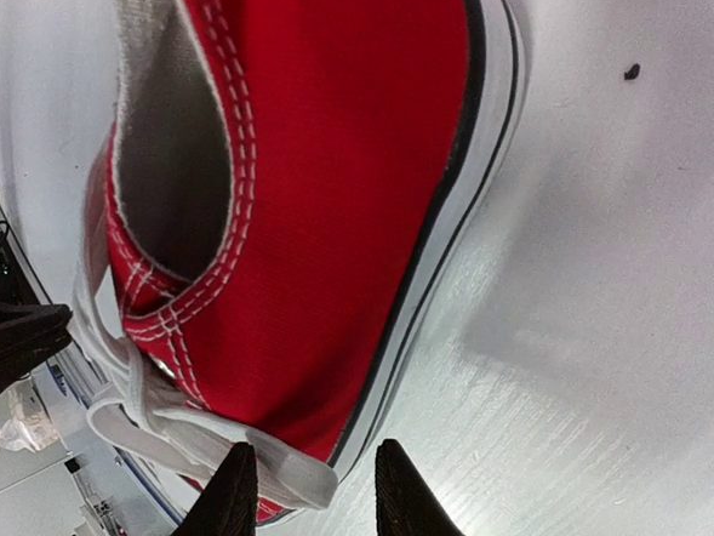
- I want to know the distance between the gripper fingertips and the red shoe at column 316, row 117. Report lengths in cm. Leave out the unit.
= 7.8
